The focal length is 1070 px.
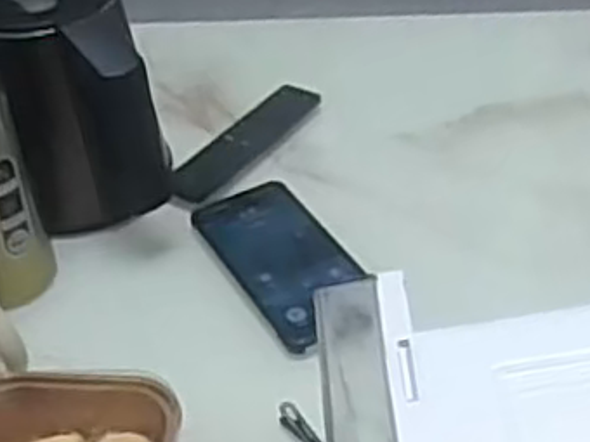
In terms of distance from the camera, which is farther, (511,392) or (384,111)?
(384,111)

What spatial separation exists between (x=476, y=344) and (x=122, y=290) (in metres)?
0.371

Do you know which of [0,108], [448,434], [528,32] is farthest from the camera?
[528,32]

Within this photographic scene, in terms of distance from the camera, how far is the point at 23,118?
0.743m

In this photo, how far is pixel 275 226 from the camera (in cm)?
76.2

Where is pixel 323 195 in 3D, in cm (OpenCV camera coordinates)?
(2.2, -2.0, 80.6)

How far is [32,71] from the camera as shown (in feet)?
2.395

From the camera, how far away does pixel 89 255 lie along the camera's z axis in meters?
0.766

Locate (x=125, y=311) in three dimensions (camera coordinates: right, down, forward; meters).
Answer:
(-0.115, 0.061, 0.720)

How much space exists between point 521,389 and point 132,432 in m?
0.260

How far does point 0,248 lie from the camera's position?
2.288 feet

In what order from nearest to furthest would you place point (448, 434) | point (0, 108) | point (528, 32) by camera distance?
1. point (448, 434)
2. point (0, 108)
3. point (528, 32)

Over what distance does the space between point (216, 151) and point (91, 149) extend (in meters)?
0.126

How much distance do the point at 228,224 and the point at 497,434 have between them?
406mm

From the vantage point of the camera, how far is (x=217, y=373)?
66.7cm

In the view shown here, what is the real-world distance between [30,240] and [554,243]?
0.357 metres

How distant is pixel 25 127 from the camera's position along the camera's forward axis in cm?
74.5

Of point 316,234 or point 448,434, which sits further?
point 316,234

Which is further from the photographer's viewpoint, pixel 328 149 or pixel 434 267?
pixel 328 149

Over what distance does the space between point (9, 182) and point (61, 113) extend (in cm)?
8.2

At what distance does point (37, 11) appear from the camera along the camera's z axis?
746 millimetres

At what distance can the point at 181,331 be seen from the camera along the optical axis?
0.699 meters

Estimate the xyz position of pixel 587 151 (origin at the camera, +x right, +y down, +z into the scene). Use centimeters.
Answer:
(22.2, -5.2, 81.4)
